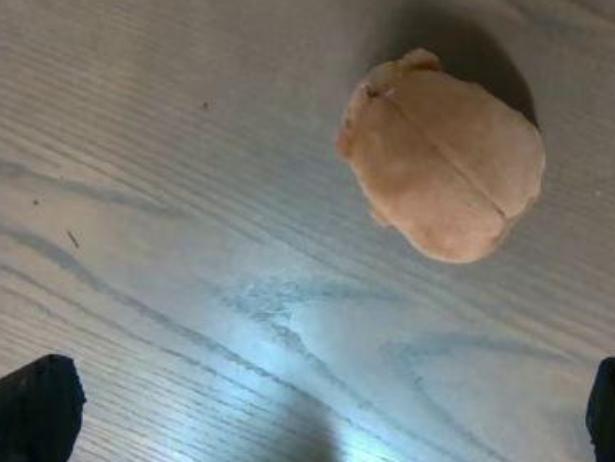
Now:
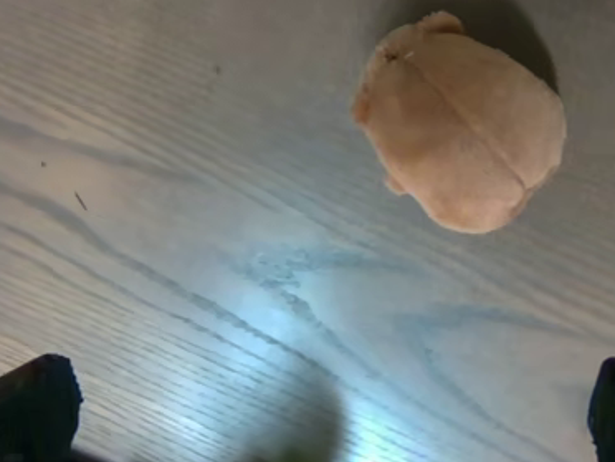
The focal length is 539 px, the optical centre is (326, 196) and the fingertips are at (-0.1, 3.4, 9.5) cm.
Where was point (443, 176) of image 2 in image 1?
[425, 209]
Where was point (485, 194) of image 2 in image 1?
[466, 226]
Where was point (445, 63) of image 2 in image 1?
[424, 100]
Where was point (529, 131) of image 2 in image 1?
[507, 165]
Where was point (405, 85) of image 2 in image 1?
[386, 122]
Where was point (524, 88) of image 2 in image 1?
[502, 123]
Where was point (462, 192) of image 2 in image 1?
[444, 224]
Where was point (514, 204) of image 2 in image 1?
[496, 234]
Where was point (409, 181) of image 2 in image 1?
[393, 214]
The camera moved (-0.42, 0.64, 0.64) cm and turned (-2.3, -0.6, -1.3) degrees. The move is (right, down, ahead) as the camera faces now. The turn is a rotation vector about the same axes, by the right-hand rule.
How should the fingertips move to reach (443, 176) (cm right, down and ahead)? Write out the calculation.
Match in image 1: (425, 209)
Lens distortion: small
Corrected for the turn = (425, 209) rotated by (2.3, 0.6, 1.3) degrees = (431, 190)
Shift in y = 190 - 176 = 14 px
Pixels from centre = 190 - 196 = -6 px
Depth = (focal length * move down - pixels from centre * move ahead) / shift = (539 * 0.64 - (-6) * 0.64) / 14 = (344.96 - (-3.84)) / 14 = 348.8 / 14 = 24.9 cm
Right of the camera = (x - centre x) * depth / focal length = (443 - 326) * 24.9 / 539 = 5.4 cm
Down from the camera = (y - centre y) * depth / focal length = (176 - 196) * 24.9 / 539 = -0.9 cm
Offset = (right, down, depth) - fingertips = (5.4, -0.9, 24.9) - (-0.1, 3.4, 9.5) = (5.5, -4.3, 15.4) cm
Would the fingertips close on that exact spot? no
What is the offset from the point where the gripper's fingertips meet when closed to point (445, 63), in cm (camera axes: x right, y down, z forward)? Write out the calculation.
Match in image 1: (424, 100)
Lens distortion: small
Corrected for the turn = (424, 100) rotated by (2.3, 0.6, 1.3) degrees = (433, 80)
Shift in y = 80 - 63 = 17 px
Pixels from centre = 80 - 196 = -116 px
Depth = (focal length * move down - pixels from centre * move ahead) / shift = (539 * 0.64 - (-116) * 0.64) / 17 = (344.96 - (-74.24)) / 17 = 419.2 / 17 = 24.7 cm
Right of the camera = (x - centre x) * depth / focal length = (445 - 326) * 24.7 / 539 = 5.5 cm
Down from the camera = (y - centre y) * depth / focal length = (63 - 196) * 24.7 / 539 = -6.1 cm
Offset = (right, down, depth) - fingertips = (5.5, -6.1, 24.7) - (-0.1, 3.4, 9.5) = (5.6, -9.5, 15.2) cm
Would the fingertips close on that exact spot? no
